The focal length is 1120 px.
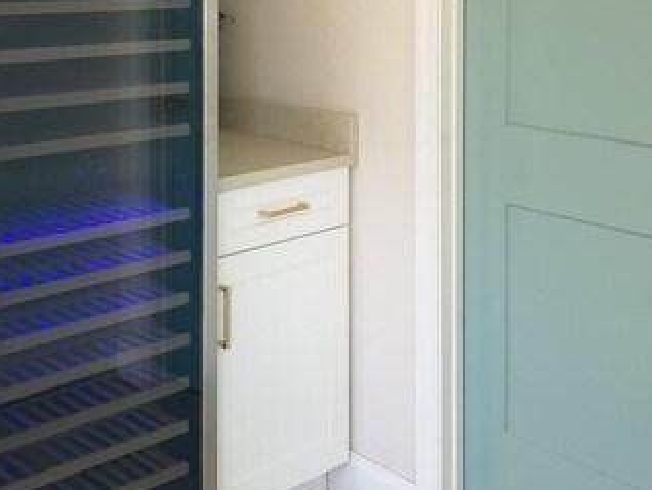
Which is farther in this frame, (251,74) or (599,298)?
(251,74)

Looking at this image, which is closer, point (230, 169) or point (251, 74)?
point (230, 169)

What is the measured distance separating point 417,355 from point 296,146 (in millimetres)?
646

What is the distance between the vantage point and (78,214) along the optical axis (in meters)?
2.24

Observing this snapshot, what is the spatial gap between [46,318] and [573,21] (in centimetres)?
130

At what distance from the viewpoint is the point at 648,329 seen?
8.02 feet

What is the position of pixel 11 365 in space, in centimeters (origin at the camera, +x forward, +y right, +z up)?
(219, -62, -24)

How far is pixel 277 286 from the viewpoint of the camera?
2.79 metres

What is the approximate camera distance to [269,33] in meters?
3.12

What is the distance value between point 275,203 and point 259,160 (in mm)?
130

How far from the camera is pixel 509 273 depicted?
8.90 feet

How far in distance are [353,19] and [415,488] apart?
3.97ft

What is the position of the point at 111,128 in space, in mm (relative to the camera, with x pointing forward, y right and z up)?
(2259, -437, 238)

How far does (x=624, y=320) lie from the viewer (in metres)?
2.49

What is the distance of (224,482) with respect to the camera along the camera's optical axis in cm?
274

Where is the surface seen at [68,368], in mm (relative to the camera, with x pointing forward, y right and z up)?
(2289, -528, -252)

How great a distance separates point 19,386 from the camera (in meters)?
2.19

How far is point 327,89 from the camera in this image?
2.98 metres

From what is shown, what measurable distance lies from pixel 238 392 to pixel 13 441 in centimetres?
67

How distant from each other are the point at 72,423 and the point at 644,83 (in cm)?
138
